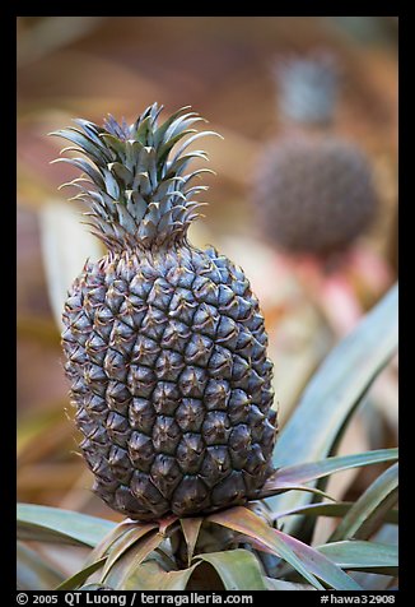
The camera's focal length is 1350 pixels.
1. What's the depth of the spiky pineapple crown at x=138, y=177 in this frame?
77.7 cm
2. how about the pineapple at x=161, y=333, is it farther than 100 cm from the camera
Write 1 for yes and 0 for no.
0
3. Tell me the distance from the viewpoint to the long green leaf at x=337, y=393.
93.3 cm
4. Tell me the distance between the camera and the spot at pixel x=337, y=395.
93.1 cm
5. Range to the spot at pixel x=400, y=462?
86.3 cm
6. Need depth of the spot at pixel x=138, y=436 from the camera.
77.2 cm
